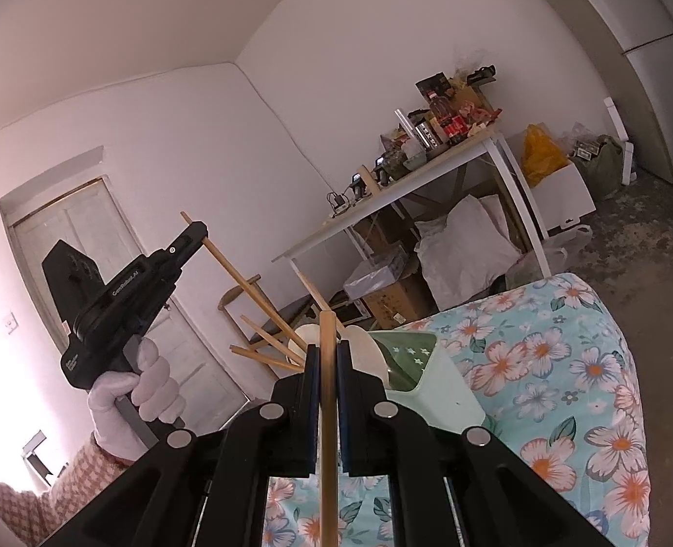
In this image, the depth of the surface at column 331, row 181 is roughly 2.7 metres.
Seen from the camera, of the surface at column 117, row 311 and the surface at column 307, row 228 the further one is the surface at column 307, row 228.
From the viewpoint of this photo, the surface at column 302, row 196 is 2.6 metres away.
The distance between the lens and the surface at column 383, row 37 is 1.7 metres.
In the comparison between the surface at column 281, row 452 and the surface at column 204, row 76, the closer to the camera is the surface at column 281, row 452.
